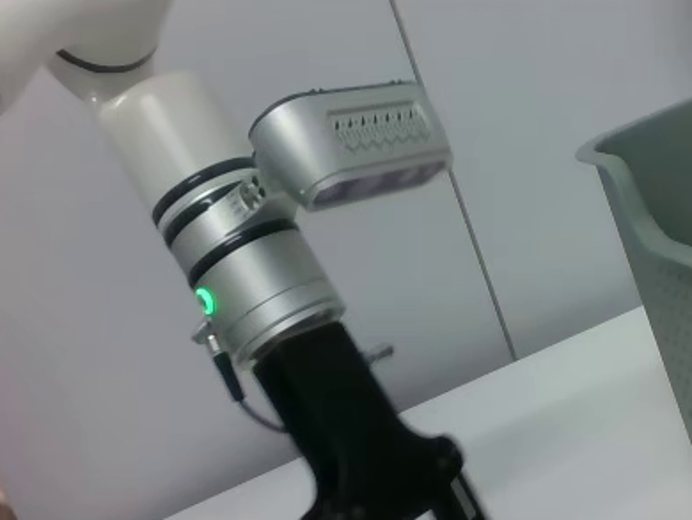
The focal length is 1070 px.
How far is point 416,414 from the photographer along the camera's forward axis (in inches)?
32.57

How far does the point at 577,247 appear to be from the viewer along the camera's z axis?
0.890 m

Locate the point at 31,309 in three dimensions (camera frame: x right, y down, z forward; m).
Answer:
(-0.229, 0.036, 0.811)

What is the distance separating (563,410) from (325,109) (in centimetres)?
32.5

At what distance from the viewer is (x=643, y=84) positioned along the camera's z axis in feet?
2.875

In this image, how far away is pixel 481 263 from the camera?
0.877m

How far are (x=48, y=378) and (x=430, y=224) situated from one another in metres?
0.312

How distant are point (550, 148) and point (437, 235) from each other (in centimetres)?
11.9

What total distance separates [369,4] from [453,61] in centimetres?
7.9

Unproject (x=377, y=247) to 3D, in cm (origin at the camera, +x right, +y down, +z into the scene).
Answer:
(2.5, -1.0, 85.6)

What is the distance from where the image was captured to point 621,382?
0.742m

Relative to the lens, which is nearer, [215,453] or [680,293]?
[680,293]

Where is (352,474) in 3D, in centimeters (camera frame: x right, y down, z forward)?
(0.3, 9.3, 46.5)

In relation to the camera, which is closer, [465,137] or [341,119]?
[341,119]

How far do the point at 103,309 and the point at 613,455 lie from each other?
39.3 centimetres

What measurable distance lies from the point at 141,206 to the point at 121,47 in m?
0.298

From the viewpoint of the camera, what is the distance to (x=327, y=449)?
0.472 meters

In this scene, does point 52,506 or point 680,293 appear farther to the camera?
point 52,506

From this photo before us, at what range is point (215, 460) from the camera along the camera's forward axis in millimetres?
854

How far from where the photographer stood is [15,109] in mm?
785

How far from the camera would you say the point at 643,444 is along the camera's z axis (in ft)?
2.113
